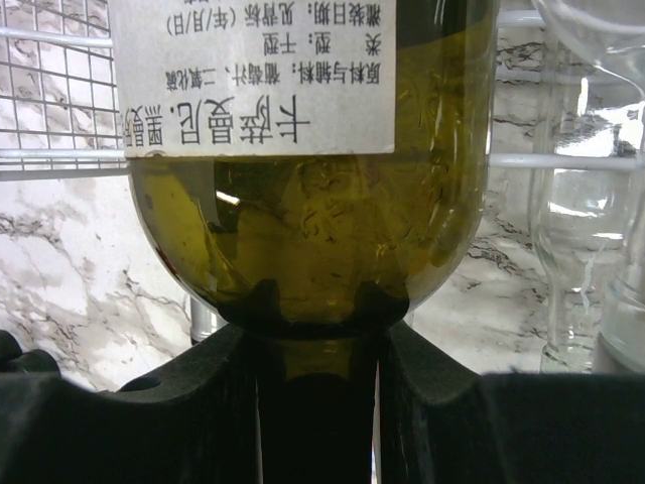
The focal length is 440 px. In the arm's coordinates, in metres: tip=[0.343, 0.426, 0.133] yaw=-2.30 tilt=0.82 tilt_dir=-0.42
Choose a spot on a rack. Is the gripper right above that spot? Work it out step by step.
Rack: pixel (36, 131)
Spot straight below the gripper: (391, 257)
Error right in the picture ≈ -0.234 m
Error up in the picture ≈ 0.080 m
Picture right, in the arm's axes = (cos(yaw), sin(yaw)) = (cos(-2.30), sin(-2.30)) = (-0.666, -0.746)
Picture up, in the arm's axes = (-sin(yaw), cos(yaw)) = (0.746, -0.666)
Move = error right × picture right + error up × picture up = -0.234 × (-0.666, -0.746) + 0.080 × (0.746, -0.666) = (0.216, 0.121) m
Target = tip + move = (0.343, 0.426) + (0.216, 0.121) = (0.559, 0.547) m
Length of the move = √(0.216² + 0.121²) = 0.248 m
Lined up (within 0.02 m)? 0.248 ≥ 0.02, so no
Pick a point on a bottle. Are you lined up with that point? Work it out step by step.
Bottle: pixel (306, 108)
Spot straight below the gripper: (391, 257)
Error right in the picture ≈ 0.023 m (measured in the arm's xy plane; from this camera angle, the point appears left of the landing spot)
Error up in the picture ≈ 0.049 m
Picture right, in the arm's axes = (cos(yaw), sin(yaw)) = (cos(-2.30), sin(-2.30)) = (-0.666, -0.746)
Picture up, in the arm's axes = (-sin(yaw), cos(yaw)) = (0.746, -0.666)
Move = error right × picture right + error up × picture up = 0.023 × (-0.666, -0.746) + 0.049 × (0.746, -0.666) = (0.021, -0.050) m
Target = tip + move = (0.343, 0.426) + (0.021, -0.050) = (0.364, 0.376) m
Length of the move = √(0.021² + (-0.050)²) = 0.054 m
Lined up (within 0.02 m)? 0.054 ≥ 0.02, so no
